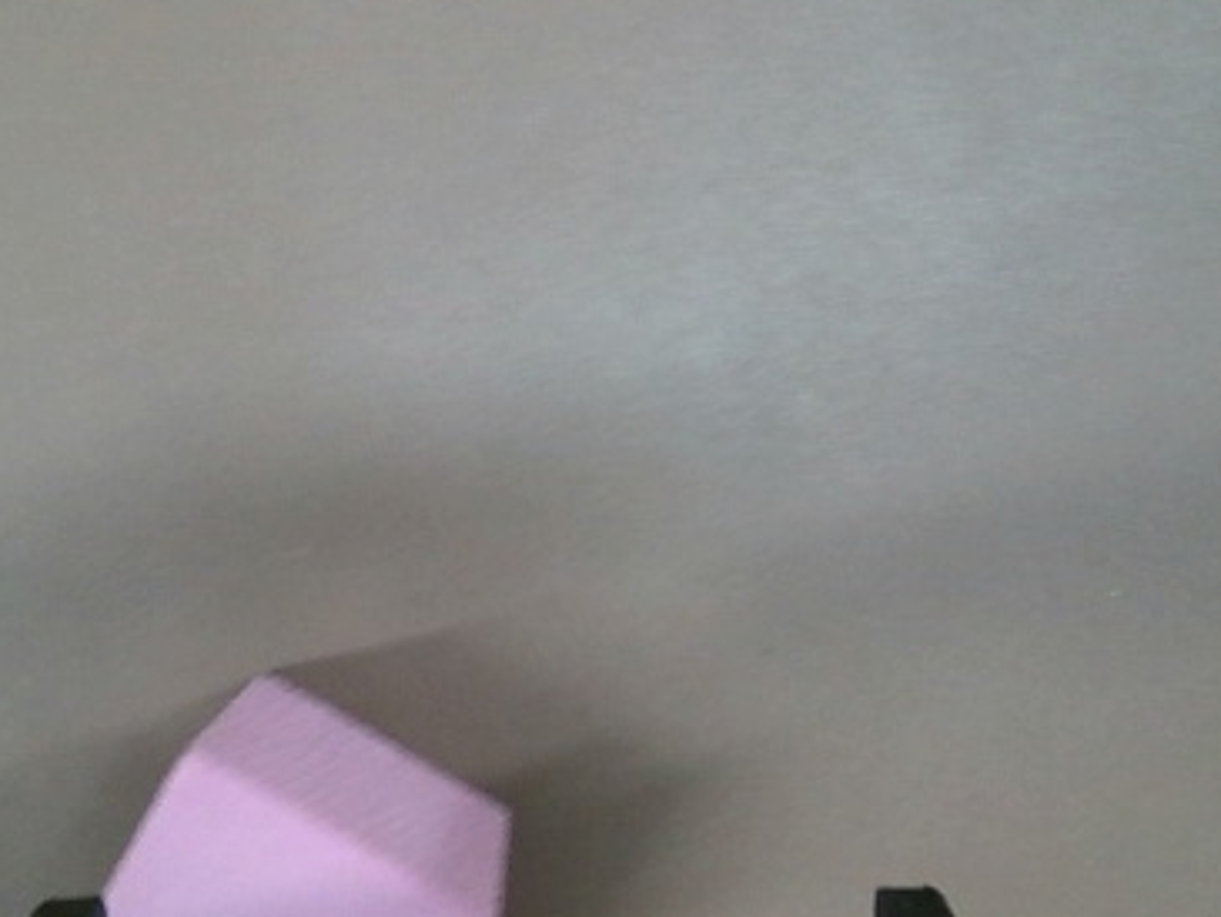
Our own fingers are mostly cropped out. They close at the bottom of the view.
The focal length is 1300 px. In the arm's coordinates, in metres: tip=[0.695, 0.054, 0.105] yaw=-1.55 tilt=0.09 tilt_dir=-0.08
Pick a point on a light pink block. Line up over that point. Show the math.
Light pink block: at (302, 891)
Where the gripper would land: (523, 705)
Error right in the image ~ -0.036 m
Error up in the image ~ -0.018 m
Image right, in the arm's axes = (cos(yaw), sin(yaw)) = (cos(-1.55), sin(-1.55)) = (0.021, -1.000)
Image up, in the arm's axes = (-sin(yaw), cos(yaw)) = (1.000, 0.021)
Move = error right * image right + error up * image up = -0.036 * (0.021, -1.000) + (-0.018) * (1.000, 0.021) = (-0.019, 0.036) m
New position = tip + move = (0.695, 0.054) + (-0.019, 0.036) = (0.676, 0.090) m
Length of the move = sqrt((-0.019)**2 + 0.036**2) = 0.041 m
Lined up already (within 0.02 m)? 0.041 >= 0.02, so no
